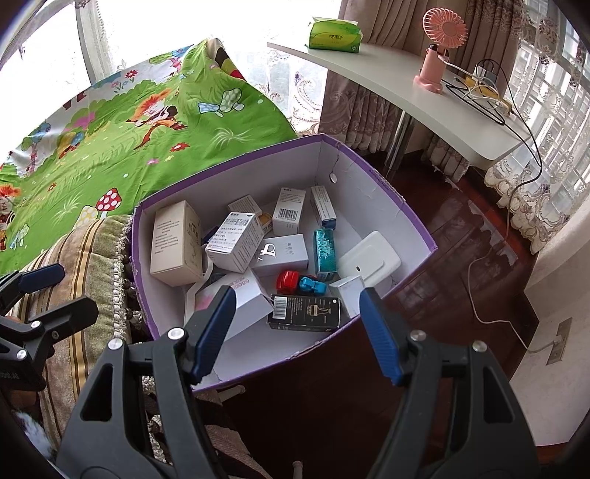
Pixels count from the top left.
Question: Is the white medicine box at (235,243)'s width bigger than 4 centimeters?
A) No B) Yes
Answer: B

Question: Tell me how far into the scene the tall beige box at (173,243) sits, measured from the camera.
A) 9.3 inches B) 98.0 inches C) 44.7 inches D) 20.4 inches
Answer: A

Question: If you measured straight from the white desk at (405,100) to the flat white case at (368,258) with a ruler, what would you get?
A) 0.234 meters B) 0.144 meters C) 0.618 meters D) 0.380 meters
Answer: A

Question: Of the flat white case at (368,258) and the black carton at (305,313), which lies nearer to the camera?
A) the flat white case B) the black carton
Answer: B

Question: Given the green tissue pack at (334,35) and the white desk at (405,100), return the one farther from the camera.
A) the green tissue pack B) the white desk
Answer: A

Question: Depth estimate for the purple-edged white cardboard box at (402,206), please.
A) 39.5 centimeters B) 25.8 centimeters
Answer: B

